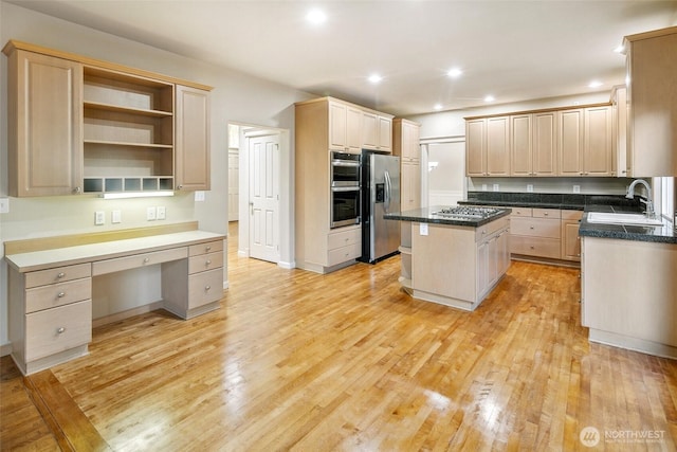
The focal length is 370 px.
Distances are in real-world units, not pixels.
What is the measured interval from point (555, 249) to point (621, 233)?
9.73 feet

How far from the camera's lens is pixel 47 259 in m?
2.59

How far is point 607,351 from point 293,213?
390cm

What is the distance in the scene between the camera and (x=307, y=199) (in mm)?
5246

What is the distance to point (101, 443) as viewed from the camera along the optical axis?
184 cm

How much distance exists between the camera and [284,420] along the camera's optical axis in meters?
1.99

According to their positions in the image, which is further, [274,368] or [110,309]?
[110,309]

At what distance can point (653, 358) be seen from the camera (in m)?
2.65

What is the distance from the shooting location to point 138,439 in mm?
1854

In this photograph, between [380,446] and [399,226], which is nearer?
[380,446]

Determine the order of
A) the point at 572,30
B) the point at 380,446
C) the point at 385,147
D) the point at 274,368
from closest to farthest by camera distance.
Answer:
the point at 380,446 < the point at 274,368 < the point at 572,30 < the point at 385,147

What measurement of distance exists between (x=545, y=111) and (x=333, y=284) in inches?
165

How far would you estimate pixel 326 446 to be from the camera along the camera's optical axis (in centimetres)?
179

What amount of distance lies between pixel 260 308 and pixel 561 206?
4.50 meters

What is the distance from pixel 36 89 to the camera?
2641 millimetres

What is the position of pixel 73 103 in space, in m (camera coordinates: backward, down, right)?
(-2.81, -0.93, -2.01)

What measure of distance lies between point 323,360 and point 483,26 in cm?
304

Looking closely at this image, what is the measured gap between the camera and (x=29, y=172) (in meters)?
2.65

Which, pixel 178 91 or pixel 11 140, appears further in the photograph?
pixel 178 91

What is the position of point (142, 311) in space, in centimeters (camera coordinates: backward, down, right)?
(-362, 84, -192)

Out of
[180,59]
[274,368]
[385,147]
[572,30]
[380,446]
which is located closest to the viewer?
[380,446]

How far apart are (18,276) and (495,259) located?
169 inches

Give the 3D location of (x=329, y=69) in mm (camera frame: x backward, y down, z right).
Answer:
(-4379, -1851, -106)
